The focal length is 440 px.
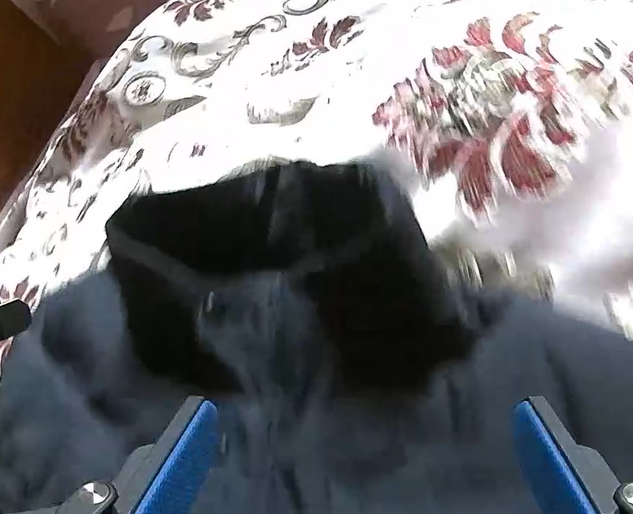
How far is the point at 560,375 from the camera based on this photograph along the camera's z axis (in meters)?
0.166

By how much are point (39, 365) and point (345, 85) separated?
1.113ft

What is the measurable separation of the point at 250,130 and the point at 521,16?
246mm

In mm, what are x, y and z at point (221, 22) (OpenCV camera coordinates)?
(-149, -354, 599)

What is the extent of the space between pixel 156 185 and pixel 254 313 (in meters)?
0.206

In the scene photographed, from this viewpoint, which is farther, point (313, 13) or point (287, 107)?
point (313, 13)

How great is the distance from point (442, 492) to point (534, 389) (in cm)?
6.1

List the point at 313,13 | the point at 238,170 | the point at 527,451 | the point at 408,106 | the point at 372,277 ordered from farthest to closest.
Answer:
the point at 313,13 → the point at 238,170 → the point at 408,106 → the point at 372,277 → the point at 527,451

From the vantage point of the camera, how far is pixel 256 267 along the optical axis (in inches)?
11.45

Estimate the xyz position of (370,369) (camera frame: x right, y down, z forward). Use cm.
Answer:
(2.8, 6.0, 23.4)

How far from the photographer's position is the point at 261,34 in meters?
0.559

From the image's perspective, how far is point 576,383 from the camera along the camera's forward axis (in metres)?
0.158

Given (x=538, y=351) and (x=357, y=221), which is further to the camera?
(x=357, y=221)

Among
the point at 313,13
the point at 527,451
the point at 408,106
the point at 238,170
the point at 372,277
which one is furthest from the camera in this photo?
the point at 313,13

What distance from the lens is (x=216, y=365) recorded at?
0.883 feet

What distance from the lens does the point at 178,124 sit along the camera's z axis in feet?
1.493

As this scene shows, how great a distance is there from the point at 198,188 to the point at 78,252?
8.82 inches

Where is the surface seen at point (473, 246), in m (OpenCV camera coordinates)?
(0.087, -0.006, 0.238)

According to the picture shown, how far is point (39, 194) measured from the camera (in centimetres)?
71.6

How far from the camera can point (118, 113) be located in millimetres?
625

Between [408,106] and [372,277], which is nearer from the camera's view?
[372,277]

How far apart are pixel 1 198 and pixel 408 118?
44.90 inches

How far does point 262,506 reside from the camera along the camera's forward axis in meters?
0.195
